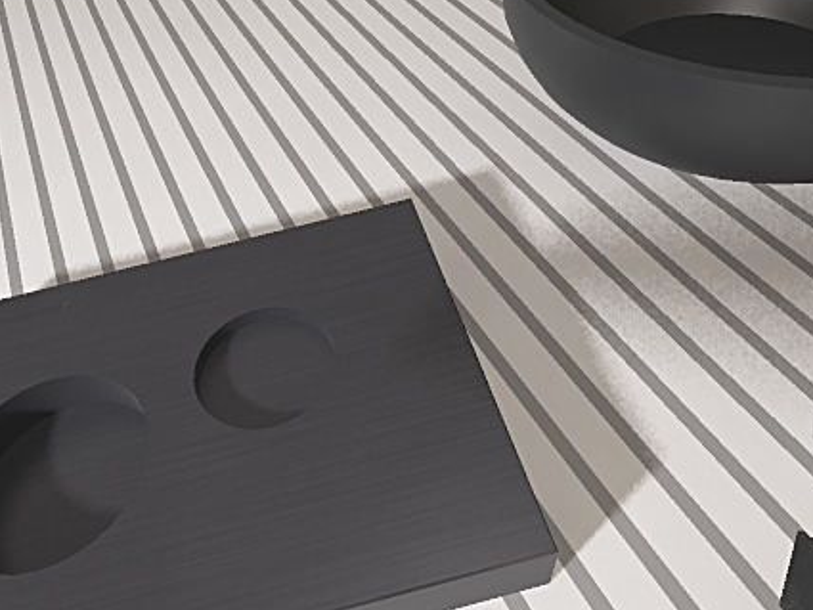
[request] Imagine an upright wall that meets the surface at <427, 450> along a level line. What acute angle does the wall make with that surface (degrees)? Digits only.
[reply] 90
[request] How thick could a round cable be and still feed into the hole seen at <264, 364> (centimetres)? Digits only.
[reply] 3.1
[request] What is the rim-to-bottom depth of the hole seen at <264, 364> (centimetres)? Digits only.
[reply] 0.4
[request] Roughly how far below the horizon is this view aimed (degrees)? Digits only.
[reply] 52
